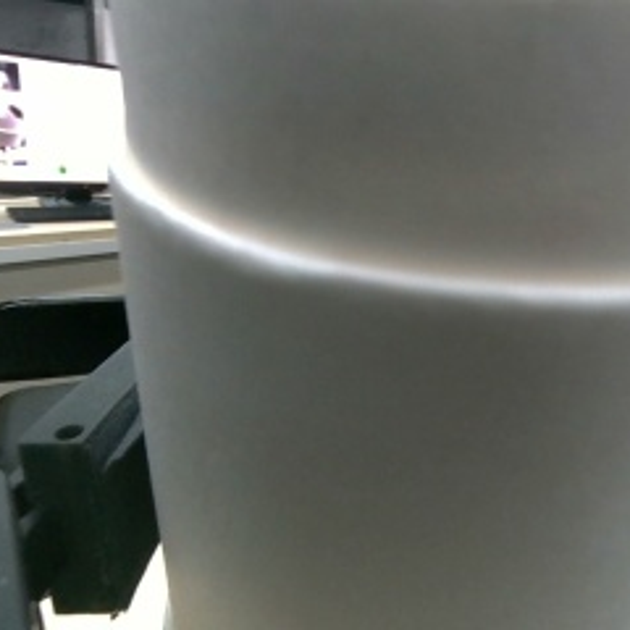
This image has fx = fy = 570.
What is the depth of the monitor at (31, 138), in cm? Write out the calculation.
Actual size ≈ 37.2 cm
Opposite edges: (30, 192), (35, 56)
Apparent size = √((35 - 30)² + (192 - 56)²) = 136 px
Distance = focal length × actual size / apparent size = 570 × 37.2 / 136 = 155.9 cm
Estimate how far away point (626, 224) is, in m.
0.040
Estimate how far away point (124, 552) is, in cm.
7.2
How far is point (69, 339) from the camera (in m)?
0.947
